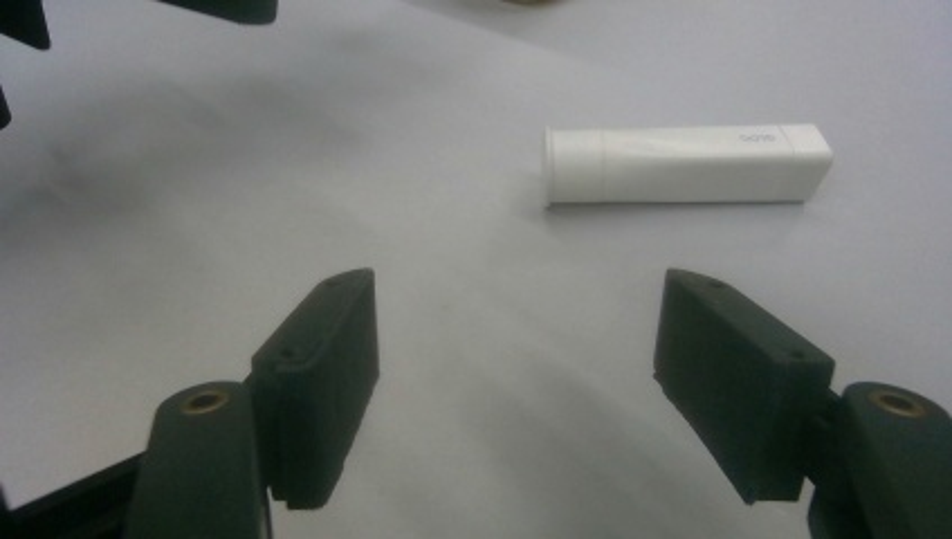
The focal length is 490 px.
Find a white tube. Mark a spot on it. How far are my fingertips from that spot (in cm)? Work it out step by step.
Where the fingertips would meet: at (513, 297), depth ≈ 11.2 cm
White tube: at (762, 162), depth ≈ 15.3 cm
Ahead = object depth − fingertip depth = 15.3 − 11.2 = 4.1 cm
Right of the fingertips ≈ 8.1 cm
Down from the fingertips ≈ -4.0 cm
Straight-line distance = √(ahead² + right² + down²) = √(4.1² + 8.1² + (-4.0)²) = 9.9 cm
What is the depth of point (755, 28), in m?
0.238
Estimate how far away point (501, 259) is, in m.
0.162
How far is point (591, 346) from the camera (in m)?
0.139
